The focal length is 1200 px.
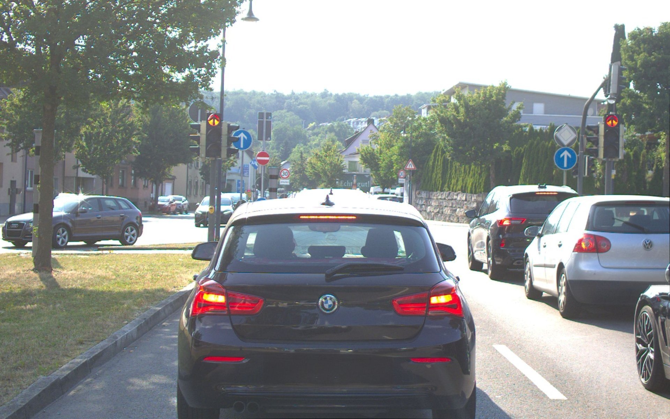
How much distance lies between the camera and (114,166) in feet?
258

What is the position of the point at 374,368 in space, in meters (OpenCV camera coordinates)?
(0.23, 0.89, 6.52)

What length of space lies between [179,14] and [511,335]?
26.8 ft

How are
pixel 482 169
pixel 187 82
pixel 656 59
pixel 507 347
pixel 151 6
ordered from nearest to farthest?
pixel 507 347, pixel 151 6, pixel 187 82, pixel 656 59, pixel 482 169

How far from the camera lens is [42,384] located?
8432mm

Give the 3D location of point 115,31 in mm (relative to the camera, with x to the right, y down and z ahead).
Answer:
(-2982, -2374, 16431)

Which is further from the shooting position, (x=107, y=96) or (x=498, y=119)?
(x=498, y=119)

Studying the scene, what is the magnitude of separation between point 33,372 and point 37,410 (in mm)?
1463

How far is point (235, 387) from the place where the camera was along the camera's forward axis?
21.2 ft

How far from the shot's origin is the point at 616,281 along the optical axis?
13.5 m

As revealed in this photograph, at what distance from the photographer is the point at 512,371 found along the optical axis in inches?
397

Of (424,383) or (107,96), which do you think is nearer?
(424,383)

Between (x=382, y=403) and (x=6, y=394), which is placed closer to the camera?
(x=382, y=403)

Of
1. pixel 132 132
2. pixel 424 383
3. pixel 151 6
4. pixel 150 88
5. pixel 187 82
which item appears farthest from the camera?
pixel 132 132

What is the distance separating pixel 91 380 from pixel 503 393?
3167mm

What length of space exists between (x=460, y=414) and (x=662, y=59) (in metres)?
50.4

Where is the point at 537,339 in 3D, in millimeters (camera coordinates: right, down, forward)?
(2096, 1368, 12261)

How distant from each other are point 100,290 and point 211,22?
18.7 ft

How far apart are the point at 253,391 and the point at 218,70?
12.6 metres

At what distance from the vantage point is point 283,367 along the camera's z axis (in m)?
6.22

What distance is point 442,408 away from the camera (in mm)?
6506

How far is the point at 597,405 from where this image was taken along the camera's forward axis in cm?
854

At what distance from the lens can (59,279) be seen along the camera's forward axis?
17901 millimetres
